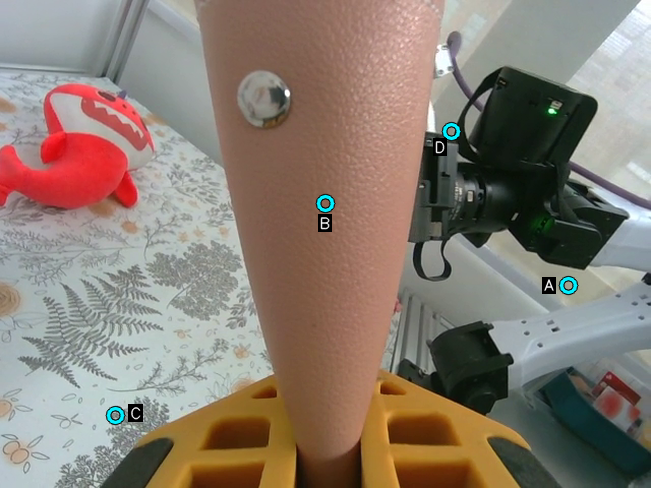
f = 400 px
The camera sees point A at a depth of 76 cm.
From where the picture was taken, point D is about 69 cm away.
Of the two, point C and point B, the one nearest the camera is point B.
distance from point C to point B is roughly 34 cm
